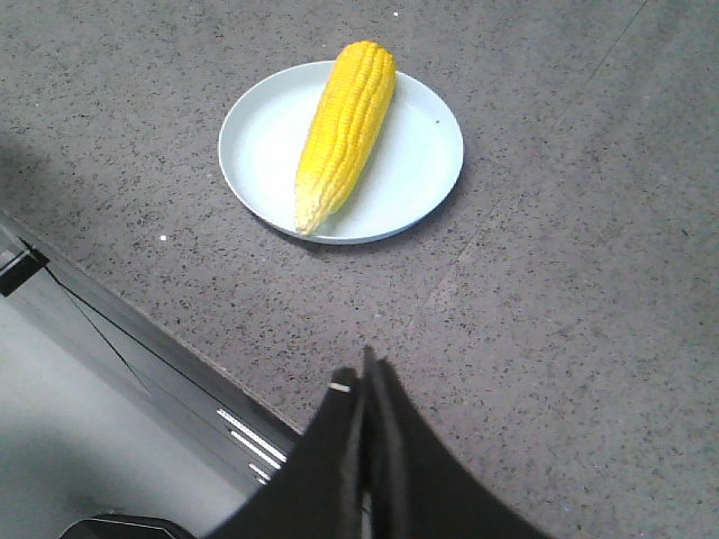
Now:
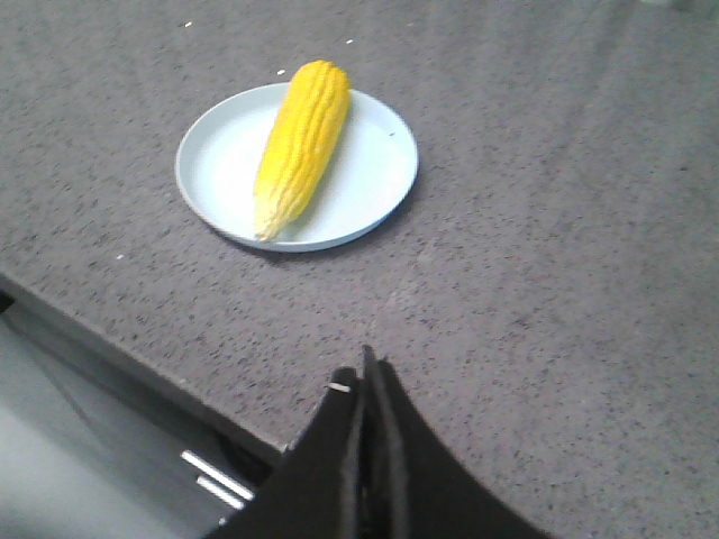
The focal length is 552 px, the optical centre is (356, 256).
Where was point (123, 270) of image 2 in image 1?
[166, 251]
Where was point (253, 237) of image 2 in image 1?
[294, 230]
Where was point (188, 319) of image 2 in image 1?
[229, 307]
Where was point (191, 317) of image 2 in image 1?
[232, 305]
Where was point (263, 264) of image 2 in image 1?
[303, 254]
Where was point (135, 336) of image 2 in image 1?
[178, 320]
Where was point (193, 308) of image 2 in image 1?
[234, 296]
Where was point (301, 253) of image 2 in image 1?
[341, 245]
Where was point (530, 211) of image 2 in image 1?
[579, 213]
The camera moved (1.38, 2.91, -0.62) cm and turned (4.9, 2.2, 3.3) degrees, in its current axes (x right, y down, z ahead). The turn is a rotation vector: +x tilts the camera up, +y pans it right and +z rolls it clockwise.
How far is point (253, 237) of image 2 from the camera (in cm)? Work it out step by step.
Match in image 1: (294, 230)
Lens distortion: small
With the camera's turn undone = (294, 230) rotated by (-4.9, -2.2, -3.3) degrees = (272, 281)
Shift in y = 281 - 237 = 44 px
Pixels from centre = 281 - 256 = 25 px
Depth = (focal length * move down - pixels from centre * move ahead) / shift = (552 * 2.91 - 25 * (-0.62)) / 44 = (1606.32 - (-15.5)) / 44 = 1621.82 / 44 = 36.9 cm
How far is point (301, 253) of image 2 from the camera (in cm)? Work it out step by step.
Match in image 1: (341, 245)
Lens distortion: small
With the camera's turn undone = (341, 245) rotated by (-4.9, -2.2, -3.3) degrees = (320, 294)
Shift in y = 294 - 253 = 41 px
Pixels from centre = 294 - 256 = 38 px
Depth = (focal length * move down - pixels from centre * move ahead) / shift = (552 * 2.91 - 38 * (-0.62)) / 41 = (1606.32 - (-23.56)) / 41 = 1629.88 / 41 = 39.8 cm
